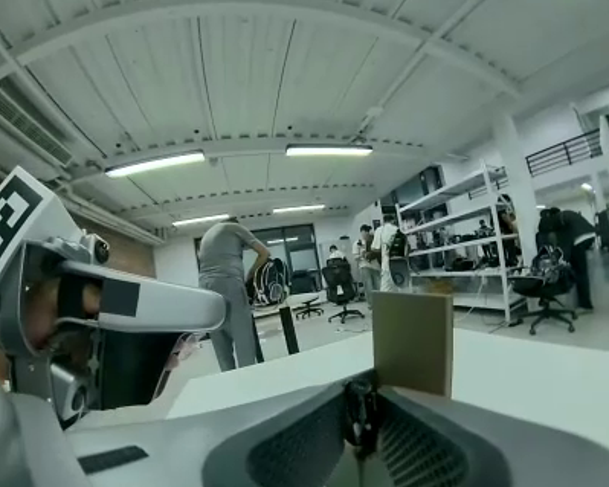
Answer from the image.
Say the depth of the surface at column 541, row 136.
The surface at column 541, row 136 is at a depth of 424 cm.
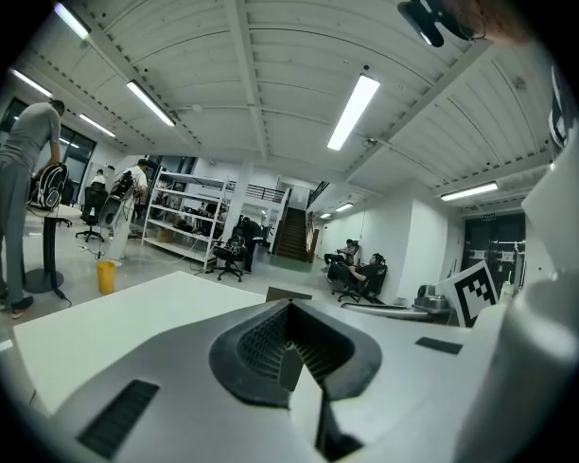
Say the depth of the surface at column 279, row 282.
The surface at column 279, row 282 is at a depth of 290 cm.
